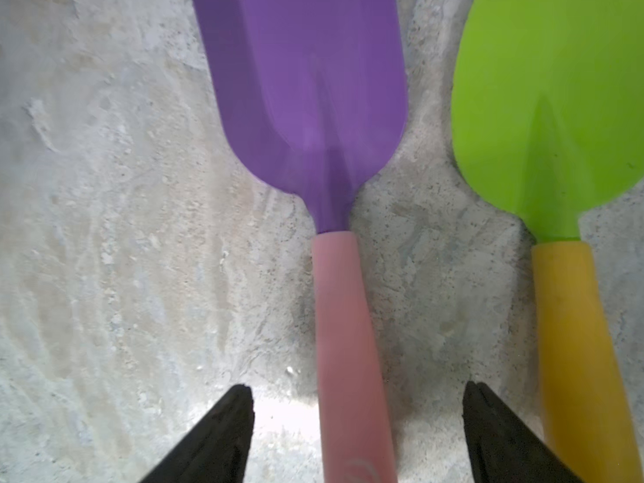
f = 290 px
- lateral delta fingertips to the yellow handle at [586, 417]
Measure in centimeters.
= right by 6.8
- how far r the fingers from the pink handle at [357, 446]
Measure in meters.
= 0.012
